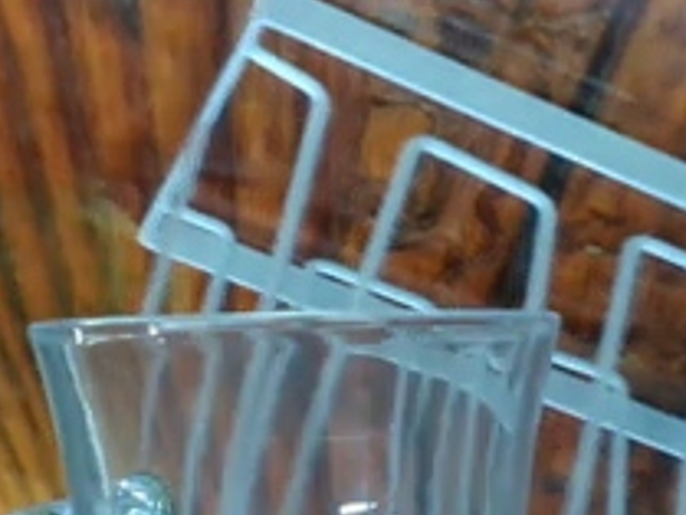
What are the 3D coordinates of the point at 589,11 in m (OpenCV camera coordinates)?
(0.064, -0.064, 0.394)

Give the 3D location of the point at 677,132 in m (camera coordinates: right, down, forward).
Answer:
(0.095, -0.035, 0.426)

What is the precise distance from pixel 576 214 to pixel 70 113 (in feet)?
0.538

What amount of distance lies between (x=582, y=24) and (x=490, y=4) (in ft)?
0.081

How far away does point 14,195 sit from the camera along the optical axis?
1.727 feet

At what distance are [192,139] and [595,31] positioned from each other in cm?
13.9

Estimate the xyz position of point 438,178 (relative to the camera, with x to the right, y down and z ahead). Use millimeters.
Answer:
(30, -24, 466)

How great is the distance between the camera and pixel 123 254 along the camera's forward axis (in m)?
0.545

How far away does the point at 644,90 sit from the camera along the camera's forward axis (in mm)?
415

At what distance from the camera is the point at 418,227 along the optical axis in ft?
1.607

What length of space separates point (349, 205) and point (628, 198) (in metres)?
0.091

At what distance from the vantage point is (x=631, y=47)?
15.79 inches

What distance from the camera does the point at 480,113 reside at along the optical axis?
1.367 ft

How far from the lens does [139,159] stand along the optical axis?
19.39 inches

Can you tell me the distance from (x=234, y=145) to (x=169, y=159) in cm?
2.8

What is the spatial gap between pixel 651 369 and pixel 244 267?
0.492 feet

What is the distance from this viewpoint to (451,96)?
0.417 metres

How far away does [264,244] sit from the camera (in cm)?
51.6
